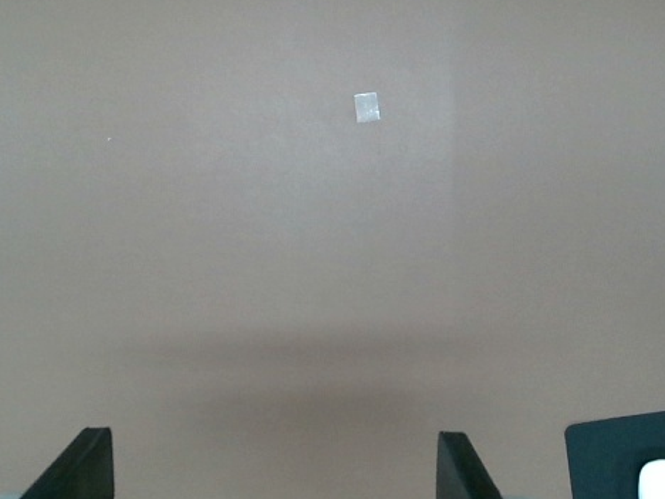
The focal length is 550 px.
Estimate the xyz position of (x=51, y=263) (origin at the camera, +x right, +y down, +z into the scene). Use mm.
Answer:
(-308, 16, 590)

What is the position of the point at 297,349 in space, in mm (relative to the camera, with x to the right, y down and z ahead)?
(-38, 108, 601)

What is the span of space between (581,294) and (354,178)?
27.5cm

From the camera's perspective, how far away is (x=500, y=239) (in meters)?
0.596

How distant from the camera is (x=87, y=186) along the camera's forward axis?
58.5 centimetres

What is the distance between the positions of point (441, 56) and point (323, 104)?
5.29 inches

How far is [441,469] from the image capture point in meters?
0.148

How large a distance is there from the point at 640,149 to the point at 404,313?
1.000ft

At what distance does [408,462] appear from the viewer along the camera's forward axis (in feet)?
2.005

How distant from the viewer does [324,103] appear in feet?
1.911

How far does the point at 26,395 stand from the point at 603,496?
0.645 m

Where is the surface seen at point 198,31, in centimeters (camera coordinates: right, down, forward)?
(-14.3, -23.2, 57.4)

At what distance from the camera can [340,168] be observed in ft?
1.930

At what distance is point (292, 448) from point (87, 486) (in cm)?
50.2

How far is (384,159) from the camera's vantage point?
58.8cm

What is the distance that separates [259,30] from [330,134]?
0.133 meters

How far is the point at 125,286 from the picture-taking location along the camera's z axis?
593mm

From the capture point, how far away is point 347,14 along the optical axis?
575 mm
